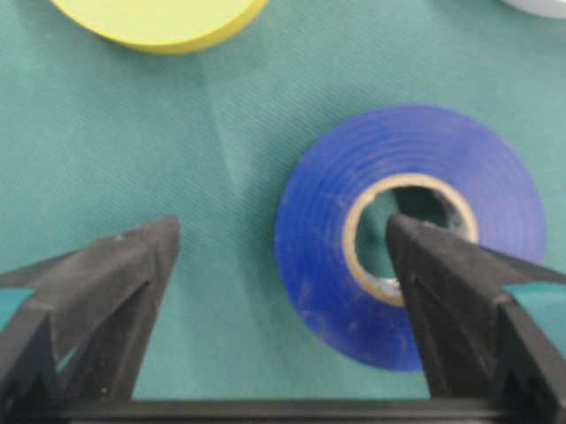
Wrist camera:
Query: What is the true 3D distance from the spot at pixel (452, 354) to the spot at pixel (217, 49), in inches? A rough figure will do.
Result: 4in
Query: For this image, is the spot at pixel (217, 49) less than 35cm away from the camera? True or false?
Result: true
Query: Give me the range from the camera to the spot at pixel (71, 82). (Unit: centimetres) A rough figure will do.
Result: 17cm
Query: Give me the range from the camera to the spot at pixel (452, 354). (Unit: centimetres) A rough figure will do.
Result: 13cm
